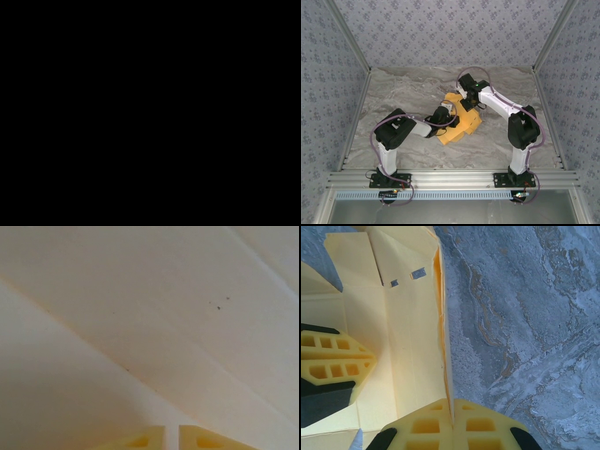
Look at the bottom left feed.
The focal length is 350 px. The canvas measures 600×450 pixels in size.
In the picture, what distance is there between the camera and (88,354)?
0.098m

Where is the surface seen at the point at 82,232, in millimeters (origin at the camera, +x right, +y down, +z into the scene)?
(-17, -28, 89)

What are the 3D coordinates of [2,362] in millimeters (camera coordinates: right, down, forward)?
(-37, 6, 89)

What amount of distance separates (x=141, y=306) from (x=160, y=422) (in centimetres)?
3.7

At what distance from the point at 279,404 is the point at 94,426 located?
6.6 centimetres

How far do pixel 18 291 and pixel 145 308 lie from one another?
3.4cm

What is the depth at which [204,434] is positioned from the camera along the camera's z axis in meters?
0.084

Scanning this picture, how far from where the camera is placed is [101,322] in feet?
0.318

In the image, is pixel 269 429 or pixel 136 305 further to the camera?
pixel 269 429

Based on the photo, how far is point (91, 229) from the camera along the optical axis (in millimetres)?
90

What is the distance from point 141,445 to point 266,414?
0.197 feet

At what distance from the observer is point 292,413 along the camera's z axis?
0.407ft

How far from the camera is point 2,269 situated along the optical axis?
3.48 inches

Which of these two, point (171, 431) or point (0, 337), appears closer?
point (0, 337)

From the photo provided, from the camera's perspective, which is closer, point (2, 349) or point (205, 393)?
point (2, 349)

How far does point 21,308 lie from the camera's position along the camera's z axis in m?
0.091

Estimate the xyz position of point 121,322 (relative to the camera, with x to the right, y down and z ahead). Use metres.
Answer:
(-0.008, -0.004, 0.098)

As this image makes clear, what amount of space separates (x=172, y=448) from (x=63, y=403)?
37mm

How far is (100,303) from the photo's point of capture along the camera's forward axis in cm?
9.5

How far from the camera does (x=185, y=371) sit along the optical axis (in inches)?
4.30
